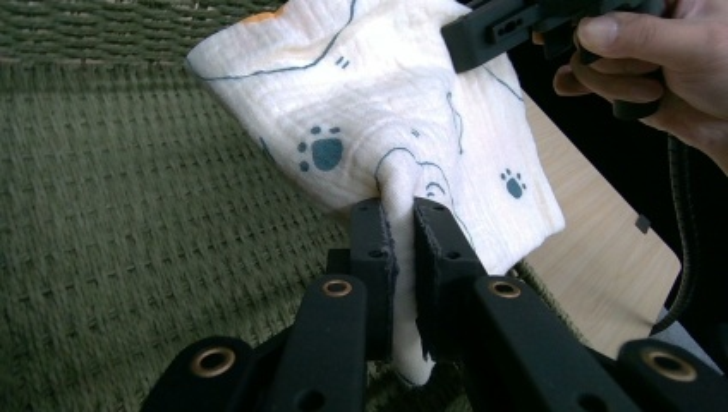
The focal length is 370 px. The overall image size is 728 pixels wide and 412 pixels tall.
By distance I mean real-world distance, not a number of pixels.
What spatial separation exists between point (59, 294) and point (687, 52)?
1.175ft

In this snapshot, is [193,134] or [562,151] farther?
[562,151]

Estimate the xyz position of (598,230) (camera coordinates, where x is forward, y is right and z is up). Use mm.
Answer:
(533, 341, -37)

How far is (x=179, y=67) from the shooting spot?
349 millimetres

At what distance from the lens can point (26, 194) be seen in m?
0.235

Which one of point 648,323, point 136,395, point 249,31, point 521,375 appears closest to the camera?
point 521,375

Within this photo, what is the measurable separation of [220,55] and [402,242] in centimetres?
8.3

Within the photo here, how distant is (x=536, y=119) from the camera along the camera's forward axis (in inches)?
25.55

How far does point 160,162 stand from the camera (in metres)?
0.288

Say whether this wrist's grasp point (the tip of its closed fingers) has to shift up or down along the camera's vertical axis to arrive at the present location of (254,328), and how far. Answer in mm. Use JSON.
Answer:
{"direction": "down", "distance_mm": 77}

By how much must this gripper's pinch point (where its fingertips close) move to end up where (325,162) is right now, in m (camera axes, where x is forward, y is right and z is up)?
(0.001, -0.022, 0.020)

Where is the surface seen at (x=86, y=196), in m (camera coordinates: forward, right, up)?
(0.251, -0.187, 0.006)

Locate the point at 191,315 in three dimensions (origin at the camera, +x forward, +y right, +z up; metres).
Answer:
(0.239, -0.110, -0.071)

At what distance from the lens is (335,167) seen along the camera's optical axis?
0.112m

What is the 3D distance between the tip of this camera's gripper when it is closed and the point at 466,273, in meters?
0.039

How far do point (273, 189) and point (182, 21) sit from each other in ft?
0.541

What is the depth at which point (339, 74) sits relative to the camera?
13.2 cm

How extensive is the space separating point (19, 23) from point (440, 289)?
34.9cm

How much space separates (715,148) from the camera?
0.216m

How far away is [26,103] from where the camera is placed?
267 mm

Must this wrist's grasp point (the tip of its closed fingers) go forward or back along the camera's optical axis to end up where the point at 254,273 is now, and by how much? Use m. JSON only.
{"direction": "forward", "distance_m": 0.160}

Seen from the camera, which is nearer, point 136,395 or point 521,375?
point 521,375

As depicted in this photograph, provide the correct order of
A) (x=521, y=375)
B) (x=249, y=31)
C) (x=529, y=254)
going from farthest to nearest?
(x=529, y=254) > (x=249, y=31) > (x=521, y=375)

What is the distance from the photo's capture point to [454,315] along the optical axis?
0.078m

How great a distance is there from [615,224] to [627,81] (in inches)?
16.95

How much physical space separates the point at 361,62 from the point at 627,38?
0.461ft

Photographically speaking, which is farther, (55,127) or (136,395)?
(55,127)
